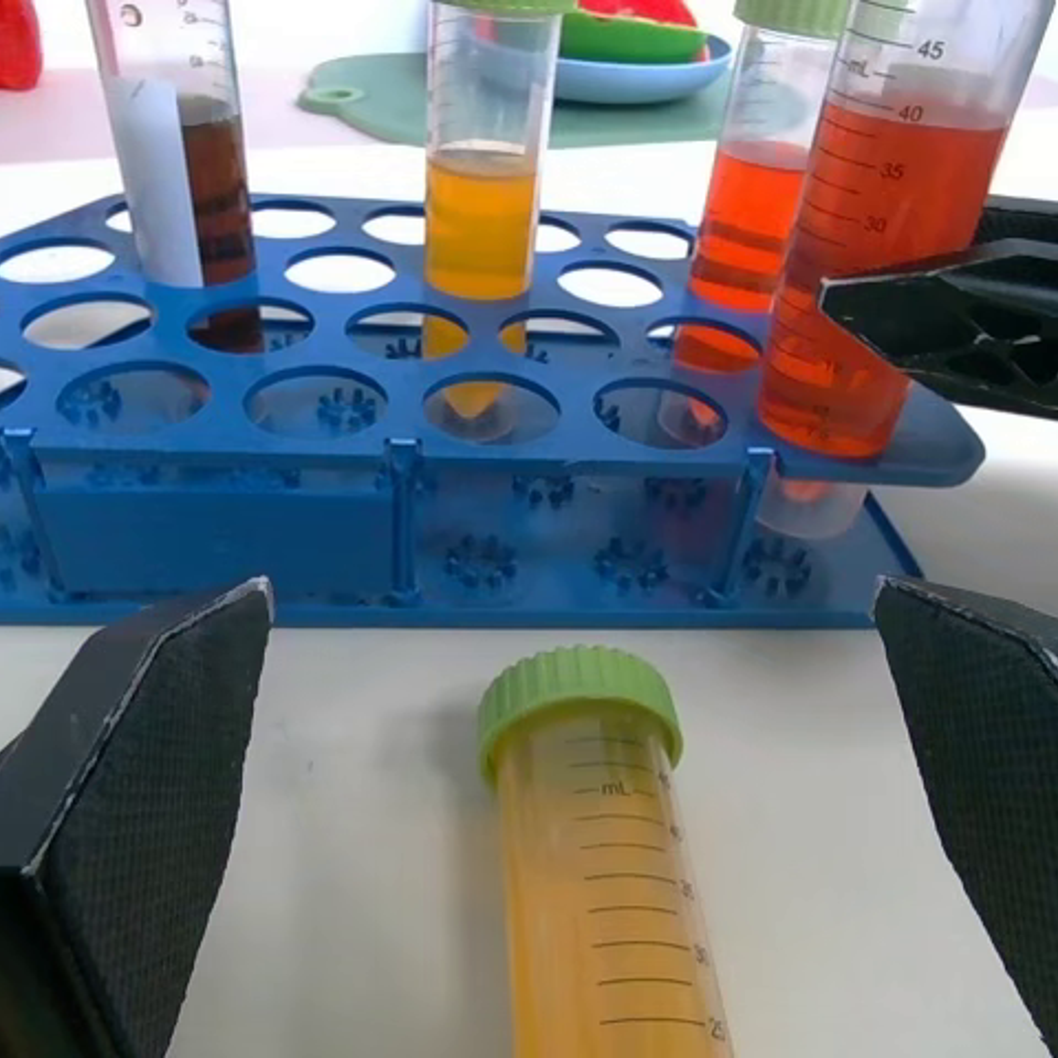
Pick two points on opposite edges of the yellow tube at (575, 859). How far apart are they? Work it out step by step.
Actual size ≈ 2.7 cm
Opposite edges: (504, 867), (683, 848)
Size in pixels = √((683 - 504)² + (867 - 848)²) = 180 px
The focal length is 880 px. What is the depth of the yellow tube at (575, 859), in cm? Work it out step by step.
Distance = focal length × actual size / size in pixels = 880 × 2.7 / 180 = 13.2 cm
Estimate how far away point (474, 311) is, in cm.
21.7
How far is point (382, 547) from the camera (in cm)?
18.2
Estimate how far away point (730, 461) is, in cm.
17.5
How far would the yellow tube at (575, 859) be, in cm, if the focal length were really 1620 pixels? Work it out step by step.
Distance = focal length × actual size / size in pixels = 1620 × 2.7 / 180 = 24.3 cm
